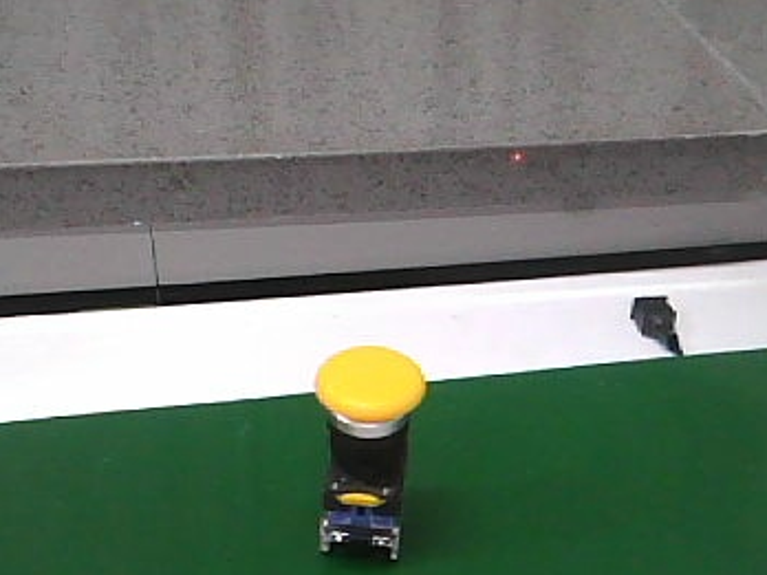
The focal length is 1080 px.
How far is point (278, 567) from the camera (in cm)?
40.1
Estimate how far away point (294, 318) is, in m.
0.637
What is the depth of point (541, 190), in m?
0.629
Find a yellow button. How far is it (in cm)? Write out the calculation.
Pixel: (369, 384)
Endpoints: (316, 384), (424, 384)
Span in the image = 424 - 316 = 108 px
Physical span ≈ 3.6 cm
Distance = focal length × physical span / span in the image = 1080 × 3.6 / 108 = 36.0 cm
